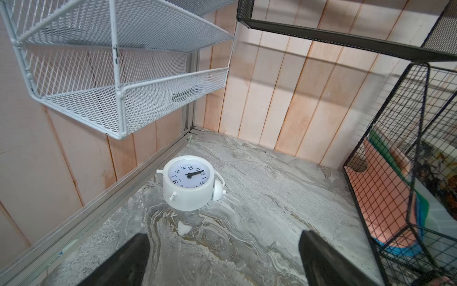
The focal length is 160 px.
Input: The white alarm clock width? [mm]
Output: around 89 millimetres
